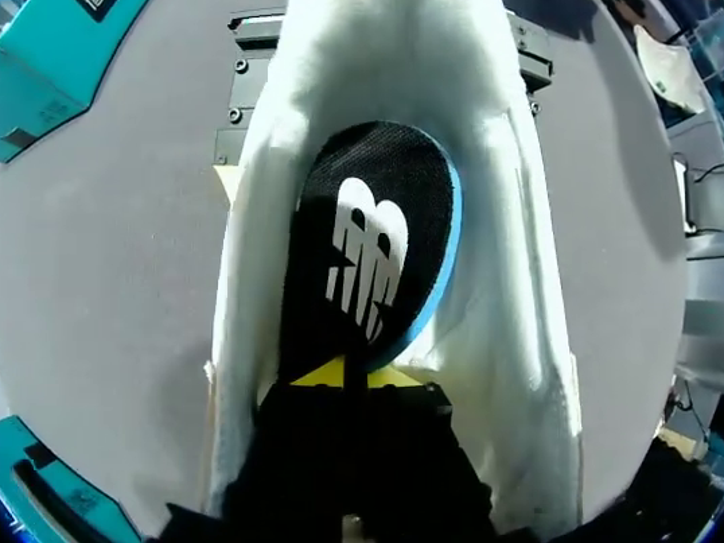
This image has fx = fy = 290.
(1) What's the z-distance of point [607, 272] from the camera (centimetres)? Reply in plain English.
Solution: The range from the camera to point [607, 272] is 15.0 centimetres.
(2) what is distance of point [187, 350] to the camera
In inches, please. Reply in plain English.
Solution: Point [187, 350] lies at roughly 5.6 inches from the camera.
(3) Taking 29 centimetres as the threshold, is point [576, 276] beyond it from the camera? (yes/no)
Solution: No
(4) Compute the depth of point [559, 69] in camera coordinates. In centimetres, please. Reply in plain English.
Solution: Relative to the camera, point [559, 69] sits at a depth of 14.6 centimetres.
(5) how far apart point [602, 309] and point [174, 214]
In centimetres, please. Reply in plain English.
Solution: The vector from point [602, 309] to point [174, 214] has a length of 29.1 centimetres.
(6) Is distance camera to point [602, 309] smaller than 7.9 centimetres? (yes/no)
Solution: No
